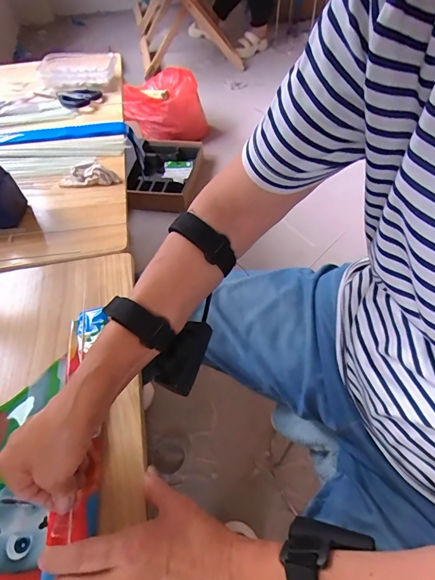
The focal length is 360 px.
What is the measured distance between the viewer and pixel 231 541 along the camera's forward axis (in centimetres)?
28.9

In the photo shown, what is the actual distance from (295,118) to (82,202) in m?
0.475

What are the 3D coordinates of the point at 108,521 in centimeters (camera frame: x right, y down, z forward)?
(-10.7, 22.7, 35.2)

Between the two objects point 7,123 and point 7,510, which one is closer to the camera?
point 7,510

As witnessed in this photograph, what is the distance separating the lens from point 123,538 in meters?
0.287

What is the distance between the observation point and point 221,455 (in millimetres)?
851

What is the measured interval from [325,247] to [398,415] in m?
0.979

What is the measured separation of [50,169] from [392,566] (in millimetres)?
745

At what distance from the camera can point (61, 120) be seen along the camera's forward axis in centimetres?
78.9

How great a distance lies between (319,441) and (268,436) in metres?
0.414

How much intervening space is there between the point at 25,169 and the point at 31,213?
13.0cm

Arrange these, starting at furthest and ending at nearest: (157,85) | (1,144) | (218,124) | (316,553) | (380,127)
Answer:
1. (218,124)
2. (157,85)
3. (1,144)
4. (316,553)
5. (380,127)

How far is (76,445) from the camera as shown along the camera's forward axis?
0.954 ft

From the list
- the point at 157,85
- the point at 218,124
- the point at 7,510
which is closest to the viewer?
the point at 7,510

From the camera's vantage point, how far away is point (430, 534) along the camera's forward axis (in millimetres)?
299

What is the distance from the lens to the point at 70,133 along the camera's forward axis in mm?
760

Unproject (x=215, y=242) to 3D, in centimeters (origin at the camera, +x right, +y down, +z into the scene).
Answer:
(-0.2, -4.4, 32.8)

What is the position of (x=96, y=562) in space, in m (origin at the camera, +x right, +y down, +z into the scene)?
(-0.094, 0.211, 0.278)

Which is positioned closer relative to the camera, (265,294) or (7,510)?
(7,510)

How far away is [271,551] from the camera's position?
27.2cm

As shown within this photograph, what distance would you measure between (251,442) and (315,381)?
51.2cm

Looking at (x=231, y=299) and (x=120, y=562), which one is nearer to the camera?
(x=120, y=562)

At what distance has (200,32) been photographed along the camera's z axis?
2.236 m
